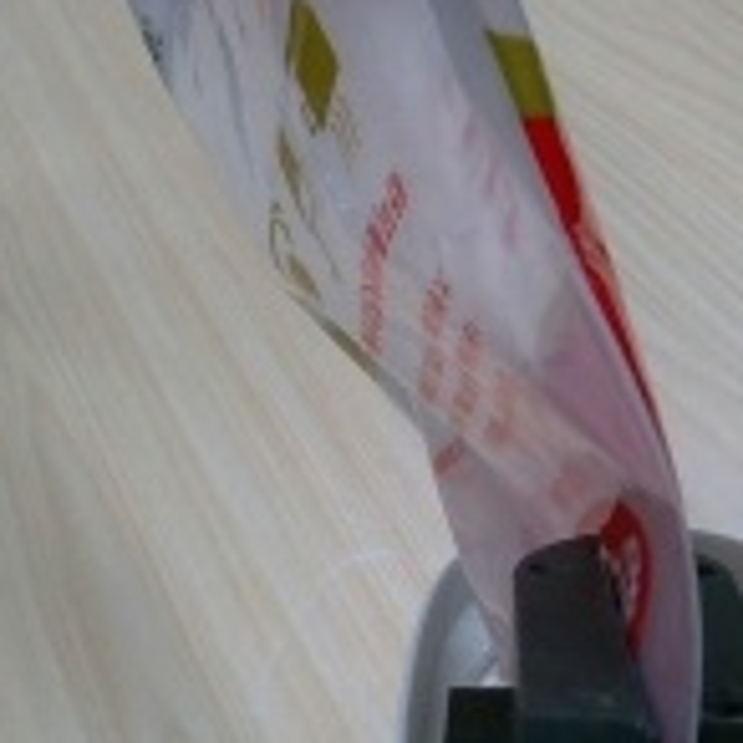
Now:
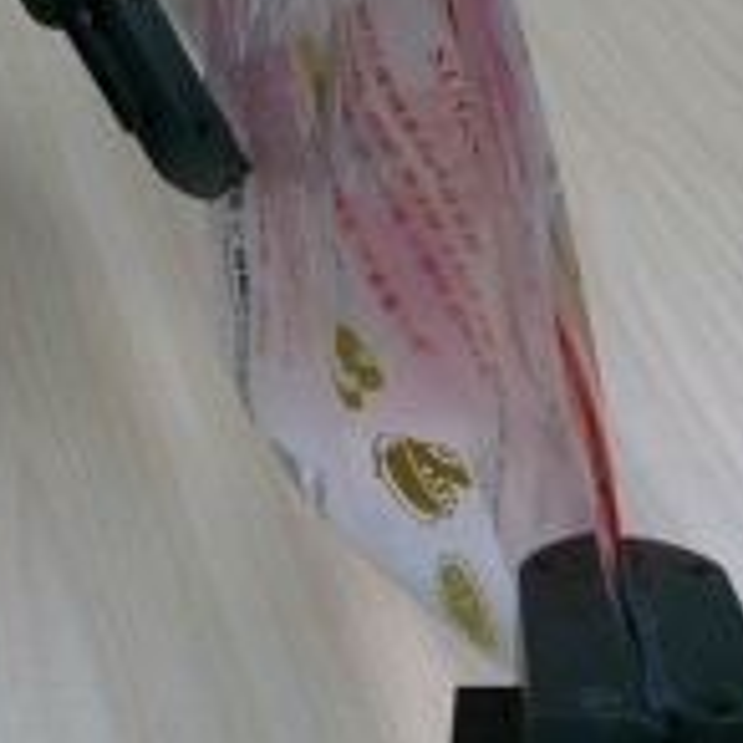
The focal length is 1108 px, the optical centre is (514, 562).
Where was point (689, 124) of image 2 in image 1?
[562, 73]
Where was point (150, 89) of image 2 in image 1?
moved
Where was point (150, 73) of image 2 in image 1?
moved
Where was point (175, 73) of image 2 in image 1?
moved
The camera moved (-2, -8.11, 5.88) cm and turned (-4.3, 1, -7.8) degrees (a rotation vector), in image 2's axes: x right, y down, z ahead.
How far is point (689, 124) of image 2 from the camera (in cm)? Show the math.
Same point in image 1: (562, 73)
Lens distortion: small
With the camera's turn undone = (562, 73) rotated by (4.3, -1, 7.8) degrees = (618, -19)
Parallax in y = -19 − 124 = -143 px
Pixels from centre = -19 − 562 = -581 px
Depth = (focal length × move down − pixels from centre × move ahead) ÷ parallax = (1108 × (-8.11) − (-581) × 5.88) ÷ (-143) = (-8985.88 − (-3416.28)) ÷ (-143) = -5569.6 ÷ (-143) = 38.9 cm
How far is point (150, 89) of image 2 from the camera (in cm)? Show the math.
Same point in image 1: it moved, so can't triangulate
Estimated depth ≈ 21.2 cm
